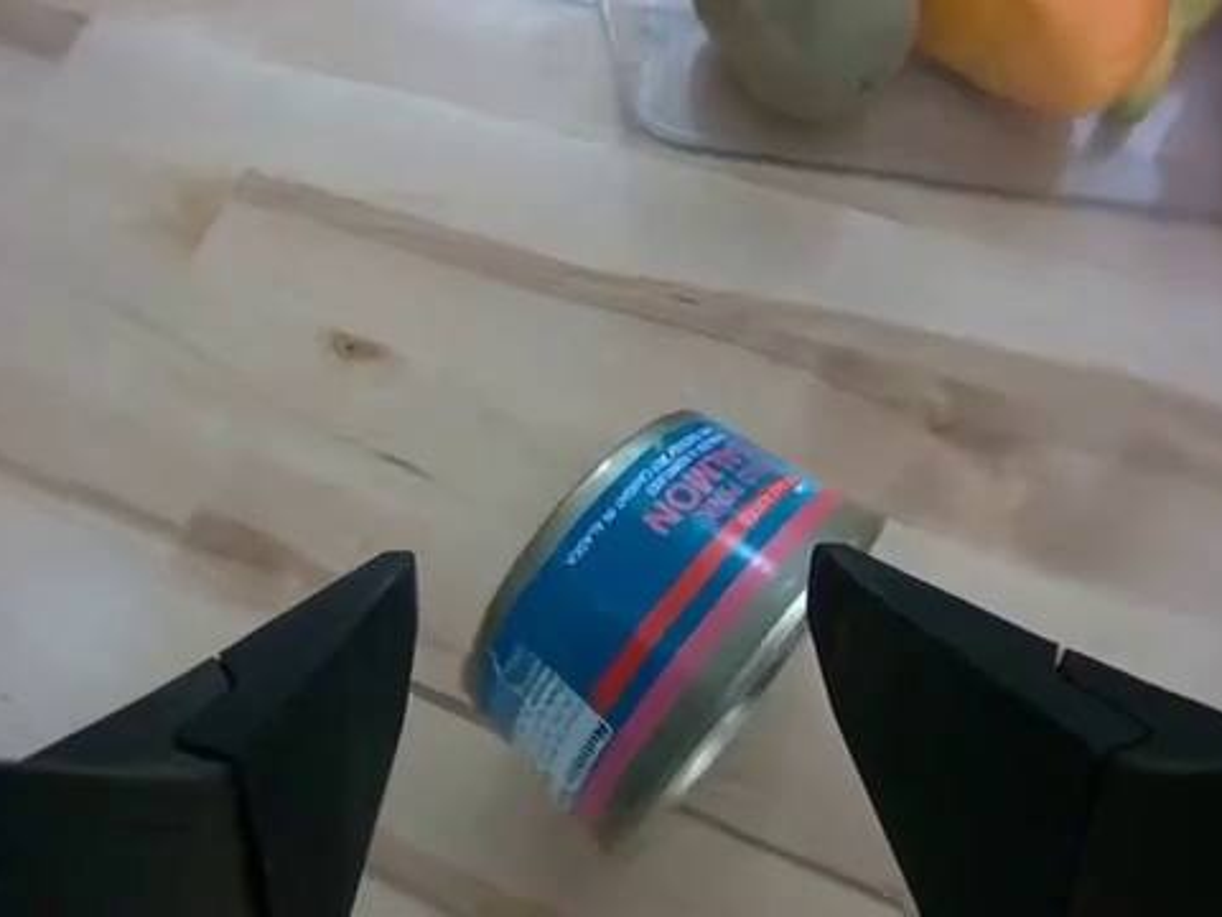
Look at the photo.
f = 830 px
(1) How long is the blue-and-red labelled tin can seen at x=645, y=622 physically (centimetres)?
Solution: 7.2 centimetres.
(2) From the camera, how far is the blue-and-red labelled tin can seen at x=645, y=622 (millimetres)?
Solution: 134 millimetres.
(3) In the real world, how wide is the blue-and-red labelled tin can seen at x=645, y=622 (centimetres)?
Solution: 4.4 centimetres.
